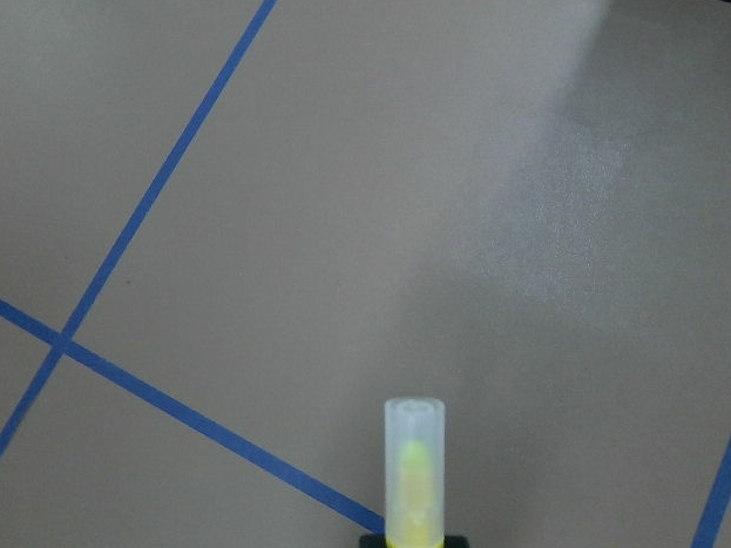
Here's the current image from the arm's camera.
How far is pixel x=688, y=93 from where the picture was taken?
Around 34.8 cm.
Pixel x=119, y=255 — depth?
Around 38.2 cm.
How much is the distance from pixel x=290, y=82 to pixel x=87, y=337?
Around 22.9 cm.
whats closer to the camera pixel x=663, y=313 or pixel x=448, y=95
Pixel x=663, y=313.
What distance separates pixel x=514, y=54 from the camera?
Around 37.5 cm.
